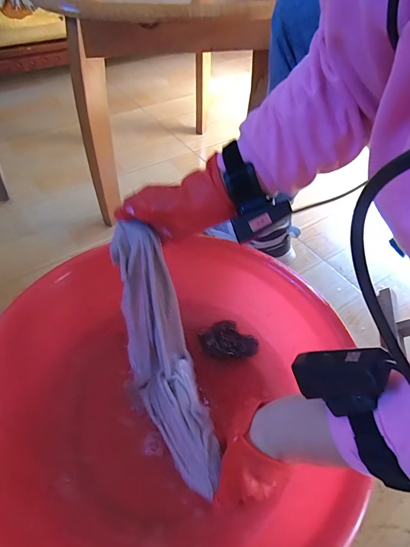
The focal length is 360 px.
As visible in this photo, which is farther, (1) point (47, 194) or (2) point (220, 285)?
(1) point (47, 194)

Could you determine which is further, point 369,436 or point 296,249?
point 296,249

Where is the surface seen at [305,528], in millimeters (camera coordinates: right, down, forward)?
(98, 250, 349)

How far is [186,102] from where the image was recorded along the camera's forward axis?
1.22 metres

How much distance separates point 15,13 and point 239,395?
4.079ft

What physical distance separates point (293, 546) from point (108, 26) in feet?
2.18

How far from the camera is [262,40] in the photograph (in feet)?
1.91

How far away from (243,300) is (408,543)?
1.244 feet

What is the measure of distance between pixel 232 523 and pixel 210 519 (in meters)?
0.03

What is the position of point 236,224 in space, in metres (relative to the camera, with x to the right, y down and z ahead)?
(0.036, -0.057, 0.415)

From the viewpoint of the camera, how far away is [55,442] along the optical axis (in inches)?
18.13

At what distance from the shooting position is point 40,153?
0.96m

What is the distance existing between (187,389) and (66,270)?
0.24m

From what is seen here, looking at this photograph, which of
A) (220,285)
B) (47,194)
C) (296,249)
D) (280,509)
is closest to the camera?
(280,509)

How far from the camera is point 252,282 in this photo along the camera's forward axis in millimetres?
565

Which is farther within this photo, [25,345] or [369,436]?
[25,345]

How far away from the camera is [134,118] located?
113.5cm

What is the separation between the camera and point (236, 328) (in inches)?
23.72

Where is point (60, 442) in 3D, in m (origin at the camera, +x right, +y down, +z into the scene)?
(-0.188, 0.221, 0.465)

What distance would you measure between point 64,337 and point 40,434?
0.435ft

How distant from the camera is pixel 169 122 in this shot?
3.764ft

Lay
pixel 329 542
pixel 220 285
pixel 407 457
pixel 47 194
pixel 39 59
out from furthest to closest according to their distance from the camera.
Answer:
pixel 39 59
pixel 47 194
pixel 220 285
pixel 329 542
pixel 407 457

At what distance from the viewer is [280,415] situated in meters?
0.32
